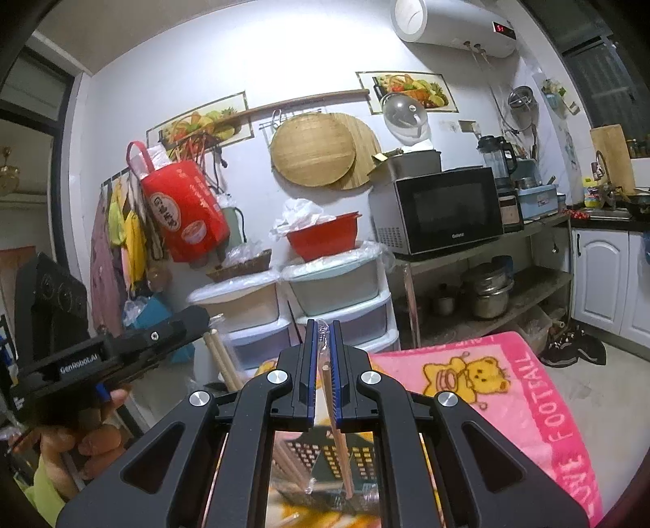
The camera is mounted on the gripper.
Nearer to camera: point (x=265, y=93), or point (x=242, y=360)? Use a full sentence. Looking at point (x=265, y=93) and point (x=242, y=360), what sits nearer the lens is point (x=242, y=360).
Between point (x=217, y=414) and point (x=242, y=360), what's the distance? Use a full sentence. Taking depth into account, point (x=217, y=414) and point (x=242, y=360) are 883 mm apart.
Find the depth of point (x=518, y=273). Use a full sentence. From the look of it, point (x=518, y=273) is 1217 mm from the camera.
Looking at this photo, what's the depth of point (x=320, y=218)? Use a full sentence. Point (x=320, y=218) appears at a camera distance of 967 mm.
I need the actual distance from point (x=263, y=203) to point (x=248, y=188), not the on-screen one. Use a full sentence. From point (x=263, y=203) to point (x=248, y=188) it is 102 mm.
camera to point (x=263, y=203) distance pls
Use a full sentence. The depth of point (x=263, y=203) is 1079 mm.
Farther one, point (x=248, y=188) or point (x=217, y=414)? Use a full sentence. Looking at point (x=248, y=188) and point (x=217, y=414), the one further back is point (x=248, y=188).
